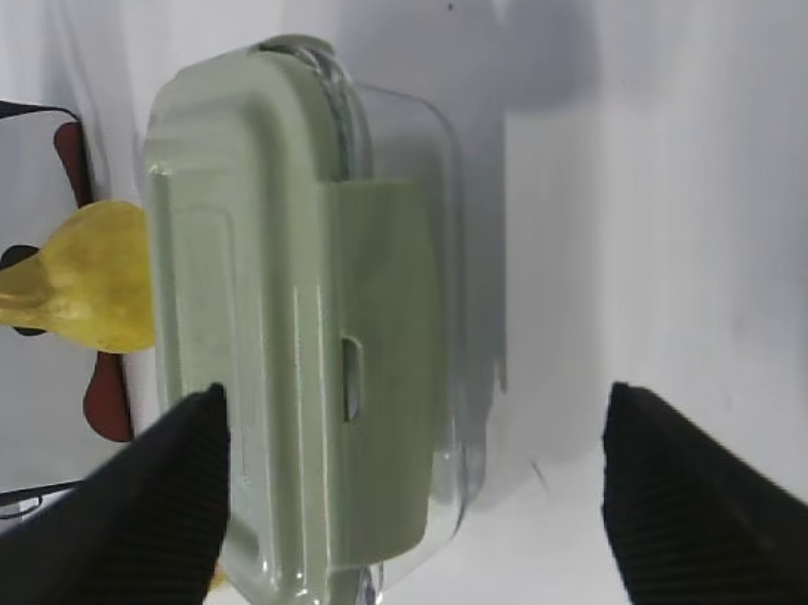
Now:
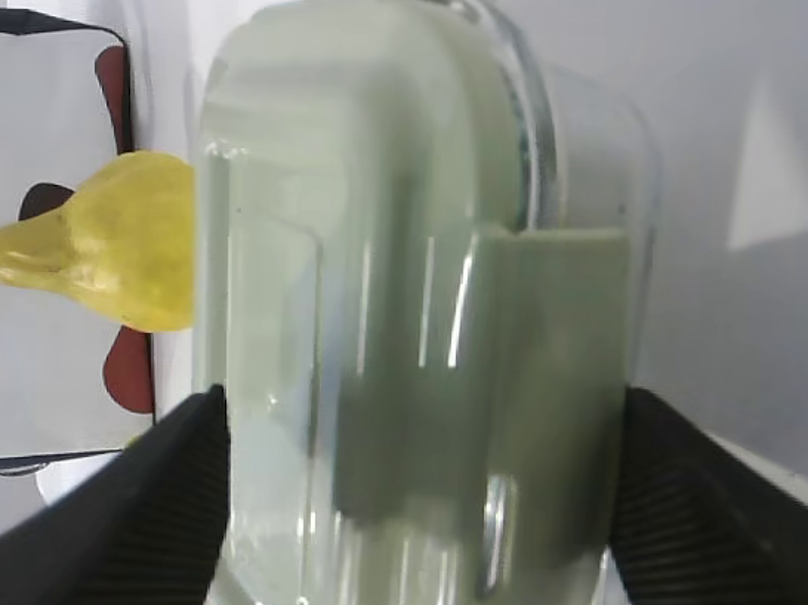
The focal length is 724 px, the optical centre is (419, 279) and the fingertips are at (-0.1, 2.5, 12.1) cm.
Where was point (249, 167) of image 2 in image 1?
[180, 178]
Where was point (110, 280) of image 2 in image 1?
[83, 307]
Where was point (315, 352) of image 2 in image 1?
[234, 291]
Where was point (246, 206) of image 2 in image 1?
[180, 207]
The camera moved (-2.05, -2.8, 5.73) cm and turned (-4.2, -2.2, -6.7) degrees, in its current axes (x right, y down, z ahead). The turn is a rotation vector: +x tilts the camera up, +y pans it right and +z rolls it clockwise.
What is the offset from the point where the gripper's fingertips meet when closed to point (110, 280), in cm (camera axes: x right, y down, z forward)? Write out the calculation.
Match in image 1: (83, 307)
Lens distortion: small
Without the rotation = (83, 307) rotated by (4.2, 2.2, 6.7) degrees = (118, 217)
Disparity in y = 217 - 280 = -63 px
Pixels from centre = 217 - 279 = -62 px
Depth = (focal length * move down - pixels from centre * move ahead) / disparity = (724 * (-2.8) - (-62) * 5.73) / (-63) = (-2027.2 - (-355.26)) / (-63) = -1671.94 / (-63) = 26.5 cm
Right of the camera = (x - centre x) * depth / focal length = (110 - 419) * 26.5 / 724 = -11.3 cm
Down from the camera = (y - centre y) * depth / focal length = (280 - 279) * 26.5 / 724 = 0.0 cm
Offset = (right, down, depth) - fingertips = (-11.3, 0.0, 26.5) - (-0.1, 2.5, 12.1) = (-11.2, -2.5, 14.4) cm
Would closing now pinch that exact spot? no
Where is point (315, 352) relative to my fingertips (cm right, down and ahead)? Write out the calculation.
Match in image 1: (234, 291)
Lens distortion: small
Without the rotation = (234, 291) rotated by (4.2, 2.2, 6.7) degrees = (266, 218)
Disparity in y = 218 - 352 = -134 px
Pixels from centre = 218 - 279 = -61 px
Depth = (focal length * move down - pixels from centre * move ahead) / disparity = (724 * (-2.8) - (-61) * 5.73) / (-134) = (-2027.2 - (-349.53)) / (-134) = -1677.67 / (-134) = 12.5 cm
Right of the camera = (x - centre x) * depth / focal length = (315 - 419) * 12.5 / 724 = -1.8 cm
Down from the camera = (y - centre y) * depth / focal length = (352 - 279) * 12.5 / 724 = 1.3 cm
Offset = (right, down, depth) - fingertips = (-1.8, 1.3, 12.5) - (-0.1, 2.5, 12.1) = (-1.7, -1.2, 0.4) cm
Would closing now pinch that exact spot? maybe
